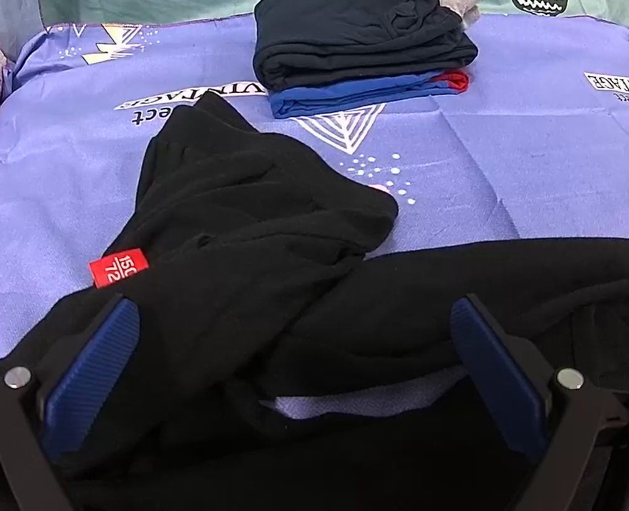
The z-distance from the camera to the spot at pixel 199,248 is 13.8 centimetres.
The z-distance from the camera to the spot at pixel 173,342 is 12.3 centimetres.
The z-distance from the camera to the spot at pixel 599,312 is 13.3 centimetres.
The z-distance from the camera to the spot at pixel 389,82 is 33.6 centimetres.
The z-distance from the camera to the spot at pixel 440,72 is 34.5 centimetres.
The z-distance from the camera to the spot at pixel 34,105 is 38.7 centimetres.
